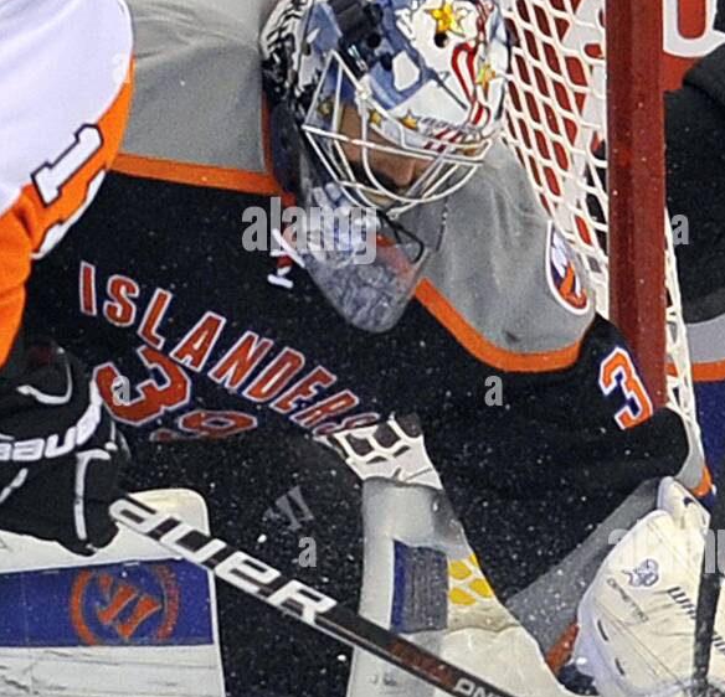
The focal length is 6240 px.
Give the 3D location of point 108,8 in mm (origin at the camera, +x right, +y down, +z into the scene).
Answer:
(-202, -271, 4961)

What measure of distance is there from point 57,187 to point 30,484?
313 millimetres

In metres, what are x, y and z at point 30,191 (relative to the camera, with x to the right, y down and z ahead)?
(-0.25, -0.12, 4.77)

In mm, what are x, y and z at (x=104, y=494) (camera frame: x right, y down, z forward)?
(-209, 119, 5074)

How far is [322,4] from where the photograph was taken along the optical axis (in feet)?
18.0

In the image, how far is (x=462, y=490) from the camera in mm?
5870

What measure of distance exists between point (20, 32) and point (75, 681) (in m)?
1.15

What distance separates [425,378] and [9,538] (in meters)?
0.44

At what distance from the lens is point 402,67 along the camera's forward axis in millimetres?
5373

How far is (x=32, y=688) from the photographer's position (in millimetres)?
5841

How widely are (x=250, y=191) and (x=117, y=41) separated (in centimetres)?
73

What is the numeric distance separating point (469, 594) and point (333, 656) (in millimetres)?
571

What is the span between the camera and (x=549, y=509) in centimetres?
575

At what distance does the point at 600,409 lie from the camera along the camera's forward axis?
569 cm

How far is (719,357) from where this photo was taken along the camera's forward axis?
648cm

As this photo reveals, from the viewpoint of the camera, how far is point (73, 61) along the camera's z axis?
4.86 metres

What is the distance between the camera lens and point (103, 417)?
5116 millimetres

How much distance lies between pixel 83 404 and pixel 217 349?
2.29 feet
